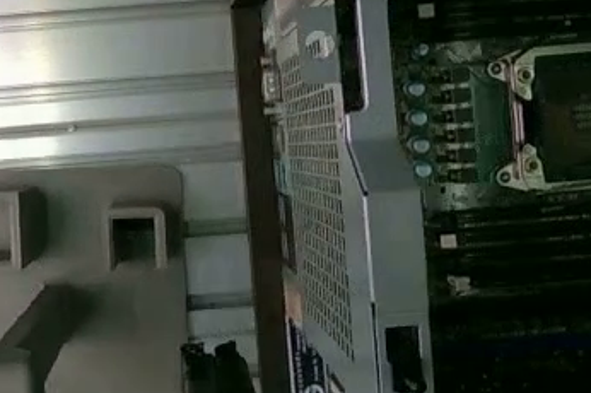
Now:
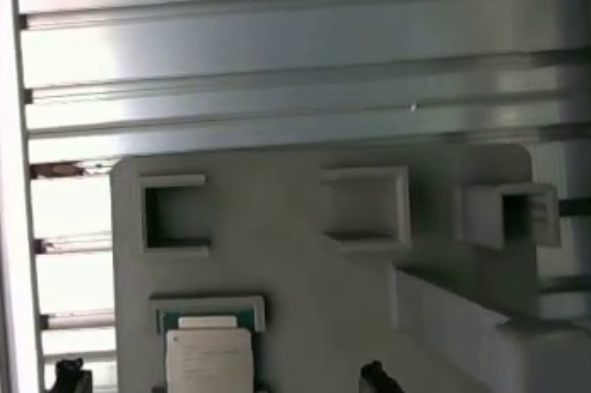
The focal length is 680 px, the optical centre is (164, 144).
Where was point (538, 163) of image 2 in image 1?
[194, 183]
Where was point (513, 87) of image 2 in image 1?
[174, 109]
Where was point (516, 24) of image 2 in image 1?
[173, 48]
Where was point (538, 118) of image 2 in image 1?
[196, 139]
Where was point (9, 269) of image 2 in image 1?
out of view
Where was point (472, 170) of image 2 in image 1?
[124, 190]
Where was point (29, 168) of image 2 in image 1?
out of view
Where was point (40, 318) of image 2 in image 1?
out of view
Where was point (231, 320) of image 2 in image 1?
out of view
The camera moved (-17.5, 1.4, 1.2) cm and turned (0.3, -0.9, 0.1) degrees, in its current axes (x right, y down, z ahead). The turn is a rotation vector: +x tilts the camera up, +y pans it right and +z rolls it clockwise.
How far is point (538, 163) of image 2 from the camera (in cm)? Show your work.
In image 1: (194, 183)
Lens distortion: small
With the camera's turn undone = (194, 183) rotated by (-0.3, 0.9, -0.1) degrees = (205, 187)
Disparity in x = 205 - 538 = -333 px
Pixels from centre = 205 - 164 = 41 px
Depth = (focal length · move right - pixels from centre · move ahead) / disparity = (680 · (-17.5) - 41 · 1.2) / (-333) = (-11900 - 49.2) / (-333) = -11949.2 / (-333) = 35.9 cm
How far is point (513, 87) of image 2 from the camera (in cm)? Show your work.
In image 1: (174, 109)
Lens distortion: small
With the camera's turn undone = (174, 109) rotated by (-0.3, 0.9, -0.1) degrees = (185, 113)
Disparity in x = 185 - 513 = -328 px
Pixels from centre = 185 - 164 = 21 px
Depth = (focal length · move right - pixels from centre · move ahead) / disparity = (680 · (-17.5) - 21 · 1.2) / (-328) = (-11900 - 25.2) / (-328) = -11925.2 / (-328) = 36.4 cm
